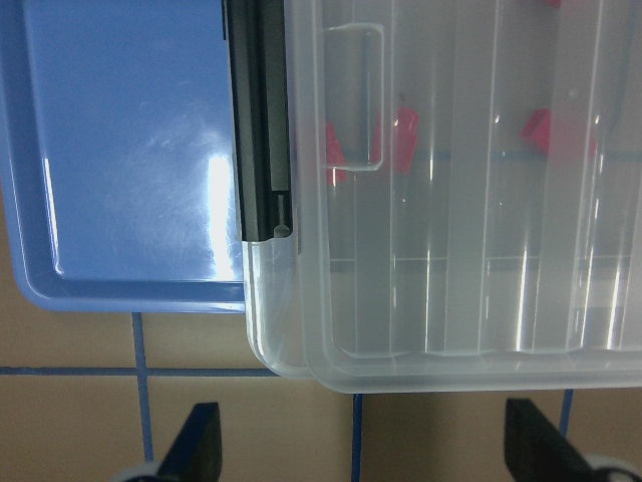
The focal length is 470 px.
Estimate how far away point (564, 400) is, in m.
0.520
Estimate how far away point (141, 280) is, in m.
0.478
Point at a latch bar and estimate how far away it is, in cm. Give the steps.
Pixel: (259, 119)
Endpoints: (234, 121), (287, 118)
Size in the image = √((287 - 234)² + (121 - 118)²) = 53 px
True size ≈ 3.2 cm
Distance = focal length · true size / size in the image = 470 · 3.2 / 53 = 28.4 cm
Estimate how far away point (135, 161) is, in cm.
45.1
